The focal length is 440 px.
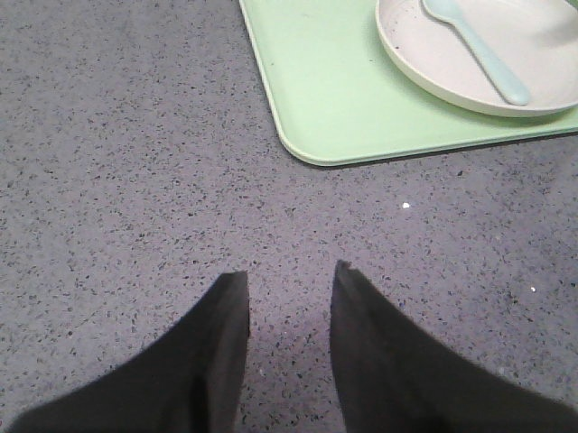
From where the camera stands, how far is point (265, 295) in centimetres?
25.8

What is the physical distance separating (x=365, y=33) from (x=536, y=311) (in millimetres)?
268

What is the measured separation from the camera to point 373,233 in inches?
11.32

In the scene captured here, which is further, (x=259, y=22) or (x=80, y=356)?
(x=259, y=22)

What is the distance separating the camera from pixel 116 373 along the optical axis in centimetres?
7.0

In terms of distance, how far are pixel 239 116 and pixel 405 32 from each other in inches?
7.13

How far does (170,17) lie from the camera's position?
1.300 feet

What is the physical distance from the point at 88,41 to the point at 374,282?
0.300m

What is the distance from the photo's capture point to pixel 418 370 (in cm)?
7.0

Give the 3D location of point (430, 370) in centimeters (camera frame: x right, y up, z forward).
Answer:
(2.2, -2.7, 7.0)

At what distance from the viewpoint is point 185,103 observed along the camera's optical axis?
339mm

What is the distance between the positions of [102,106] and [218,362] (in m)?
0.293

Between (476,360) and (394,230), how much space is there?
88 millimetres

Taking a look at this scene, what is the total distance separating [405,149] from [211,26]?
0.681 feet

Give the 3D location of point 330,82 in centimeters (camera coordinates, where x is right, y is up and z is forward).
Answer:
(3.3, 9.3, 36.3)

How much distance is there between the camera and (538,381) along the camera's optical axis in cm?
24.2

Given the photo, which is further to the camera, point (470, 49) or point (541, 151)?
point (470, 49)

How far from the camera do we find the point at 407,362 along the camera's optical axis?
0.072 m

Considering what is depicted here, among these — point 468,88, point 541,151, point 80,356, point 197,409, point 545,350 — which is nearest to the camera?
point 197,409

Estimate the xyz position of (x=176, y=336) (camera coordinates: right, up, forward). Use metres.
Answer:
(-0.021, -0.026, 0.082)

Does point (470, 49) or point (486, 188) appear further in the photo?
point (470, 49)

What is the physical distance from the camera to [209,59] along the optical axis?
36.9 cm

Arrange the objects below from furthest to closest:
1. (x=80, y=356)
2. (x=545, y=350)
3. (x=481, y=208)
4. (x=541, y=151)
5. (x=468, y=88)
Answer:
(x=468, y=88), (x=541, y=151), (x=481, y=208), (x=545, y=350), (x=80, y=356)
